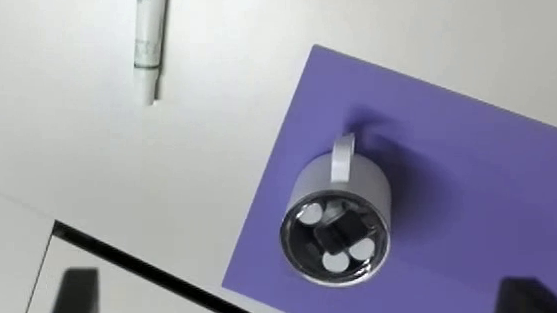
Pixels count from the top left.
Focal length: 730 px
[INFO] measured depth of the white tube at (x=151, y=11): 64.8 cm
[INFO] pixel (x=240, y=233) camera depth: 71.3 cm
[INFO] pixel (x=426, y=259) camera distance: 69.4 cm
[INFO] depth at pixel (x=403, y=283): 70.7 cm
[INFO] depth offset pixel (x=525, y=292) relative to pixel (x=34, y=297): -63.1 cm
